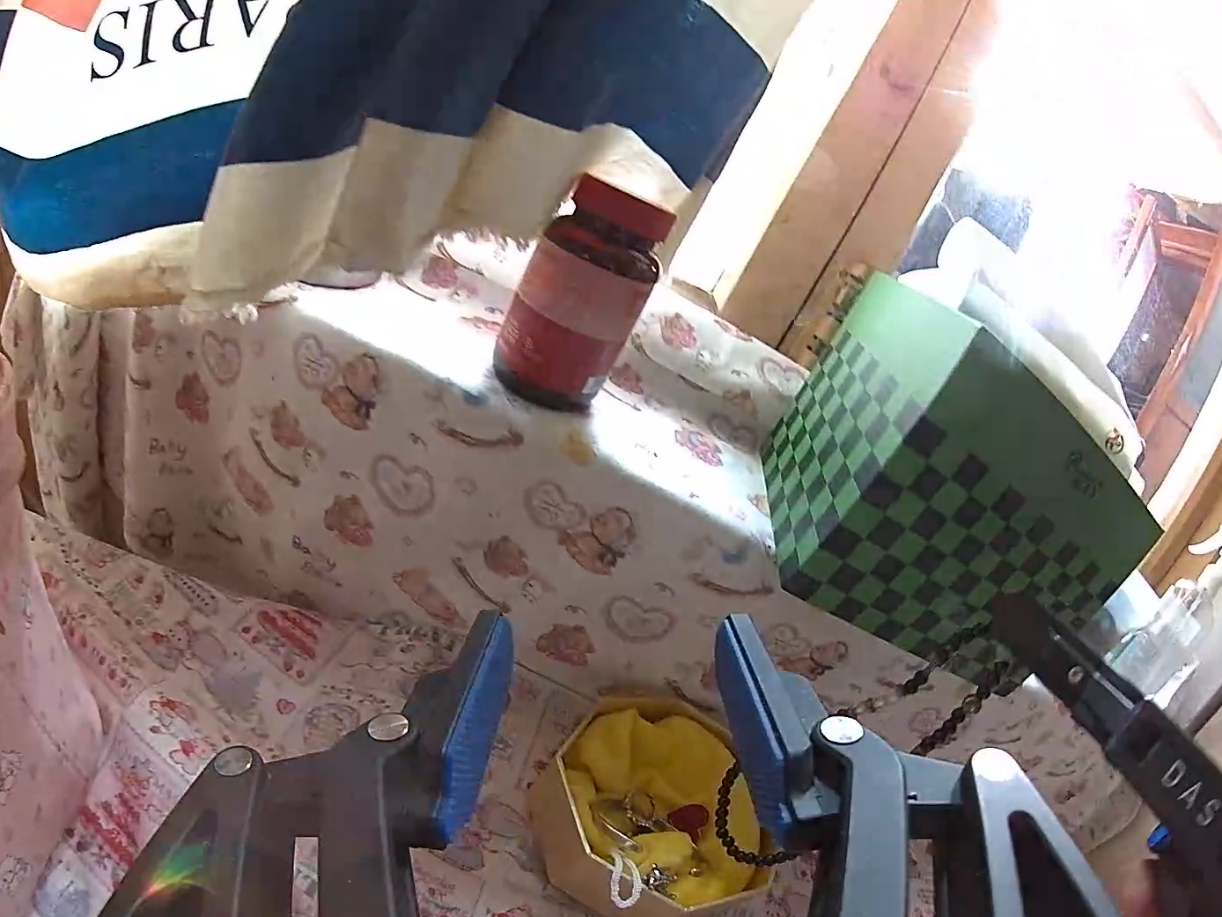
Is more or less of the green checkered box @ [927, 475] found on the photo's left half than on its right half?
Less.
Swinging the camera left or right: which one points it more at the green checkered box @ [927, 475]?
Right.
